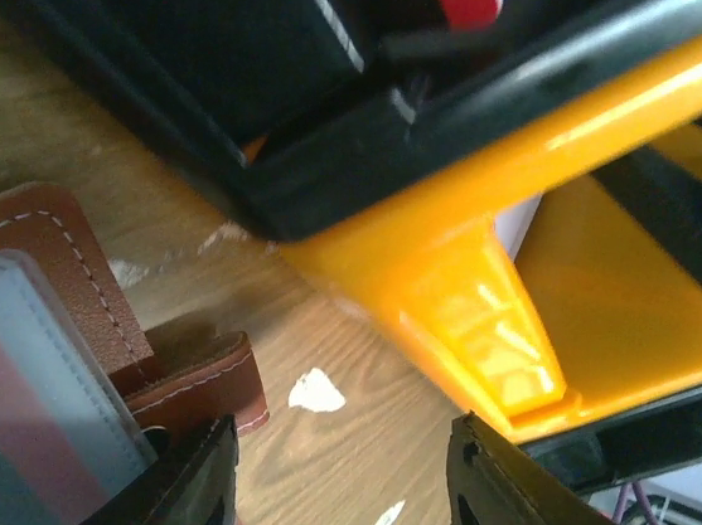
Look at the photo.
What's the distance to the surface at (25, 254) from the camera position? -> Roughly 6.4 centimeters.
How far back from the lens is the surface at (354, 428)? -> Roughly 14.3 centimeters.
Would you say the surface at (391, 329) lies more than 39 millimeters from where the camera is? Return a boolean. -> True
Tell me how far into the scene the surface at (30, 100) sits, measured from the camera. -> Roughly 6.7 centimeters.
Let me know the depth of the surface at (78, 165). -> Roughly 7.4 centimeters.
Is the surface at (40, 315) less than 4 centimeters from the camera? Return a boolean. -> False
